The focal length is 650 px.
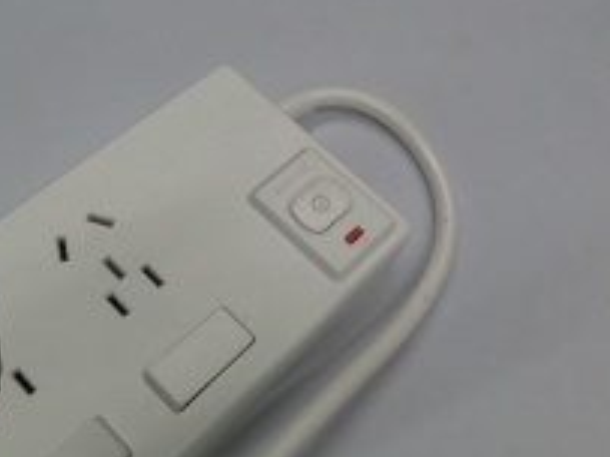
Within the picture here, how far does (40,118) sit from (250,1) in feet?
0.322

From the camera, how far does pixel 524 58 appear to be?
27.7cm

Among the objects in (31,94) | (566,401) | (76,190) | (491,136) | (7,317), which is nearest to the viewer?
(7,317)

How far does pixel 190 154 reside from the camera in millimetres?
203

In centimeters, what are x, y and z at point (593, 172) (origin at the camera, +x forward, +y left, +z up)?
(25.5, -10.9, 2.1)

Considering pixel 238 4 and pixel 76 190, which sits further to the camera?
pixel 238 4

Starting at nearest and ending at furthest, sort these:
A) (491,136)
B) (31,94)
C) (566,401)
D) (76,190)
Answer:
(76,190)
(566,401)
(31,94)
(491,136)

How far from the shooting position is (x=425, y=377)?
20.7 cm

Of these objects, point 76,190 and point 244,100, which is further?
point 244,100

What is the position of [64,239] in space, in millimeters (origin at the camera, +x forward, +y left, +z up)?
(184, 69, -3)

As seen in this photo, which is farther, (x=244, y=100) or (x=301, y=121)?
(x=301, y=121)

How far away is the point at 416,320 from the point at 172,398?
0.262ft

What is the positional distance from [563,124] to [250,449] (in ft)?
0.573

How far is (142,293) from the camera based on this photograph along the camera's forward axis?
0.180 m

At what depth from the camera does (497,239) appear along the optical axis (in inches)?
9.24

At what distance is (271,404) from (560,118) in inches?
6.39

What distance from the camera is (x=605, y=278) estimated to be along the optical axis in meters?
0.235

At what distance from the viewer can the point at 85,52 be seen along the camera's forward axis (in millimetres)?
245

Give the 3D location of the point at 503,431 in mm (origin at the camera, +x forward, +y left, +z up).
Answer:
(204, -61, -63)

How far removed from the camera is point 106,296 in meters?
0.178

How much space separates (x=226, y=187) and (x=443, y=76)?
4.46 inches

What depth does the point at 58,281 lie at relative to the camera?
0.583ft

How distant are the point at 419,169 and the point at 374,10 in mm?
78
